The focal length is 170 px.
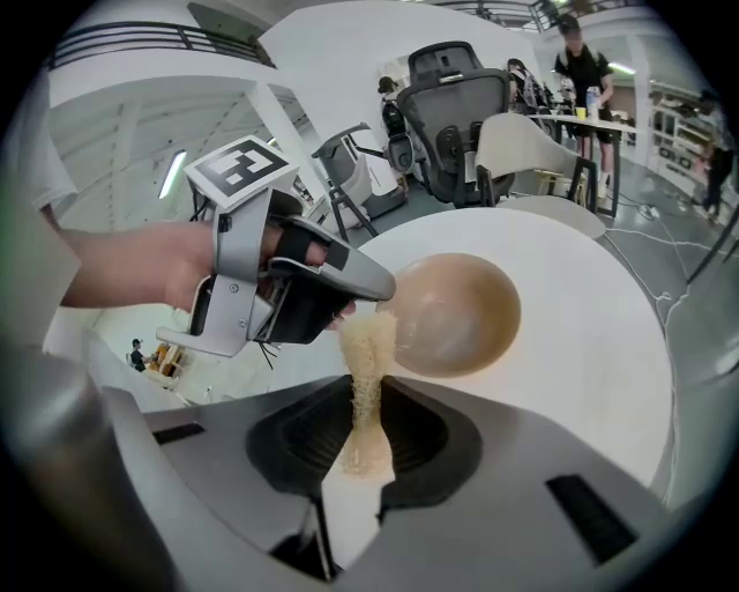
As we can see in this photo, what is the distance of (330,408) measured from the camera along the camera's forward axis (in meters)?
0.08

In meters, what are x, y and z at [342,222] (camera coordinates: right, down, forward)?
(-0.190, -0.467, 1.101)

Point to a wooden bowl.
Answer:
(456,312)

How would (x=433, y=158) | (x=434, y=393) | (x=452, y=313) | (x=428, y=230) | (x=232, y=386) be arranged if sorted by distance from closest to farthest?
1. (x=434, y=393)
2. (x=452, y=313)
3. (x=428, y=230)
4. (x=433, y=158)
5. (x=232, y=386)

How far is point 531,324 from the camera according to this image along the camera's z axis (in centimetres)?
13.0

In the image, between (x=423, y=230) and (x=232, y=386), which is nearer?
(x=423, y=230)

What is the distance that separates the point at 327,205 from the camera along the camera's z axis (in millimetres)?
2329

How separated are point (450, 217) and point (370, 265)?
0.763 feet

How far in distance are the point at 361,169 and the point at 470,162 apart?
0.66 metres

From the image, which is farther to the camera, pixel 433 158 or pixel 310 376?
pixel 433 158

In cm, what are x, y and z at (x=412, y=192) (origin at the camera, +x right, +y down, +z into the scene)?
(55.7, -133.5, 209.6)

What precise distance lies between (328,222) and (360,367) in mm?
1368

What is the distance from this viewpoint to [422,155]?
0.90 meters

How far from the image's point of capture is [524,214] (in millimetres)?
207

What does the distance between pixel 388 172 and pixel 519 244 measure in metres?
2.04

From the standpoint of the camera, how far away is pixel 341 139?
4.678 feet

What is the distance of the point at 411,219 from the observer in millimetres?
1668

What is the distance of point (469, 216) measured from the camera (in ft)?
0.85
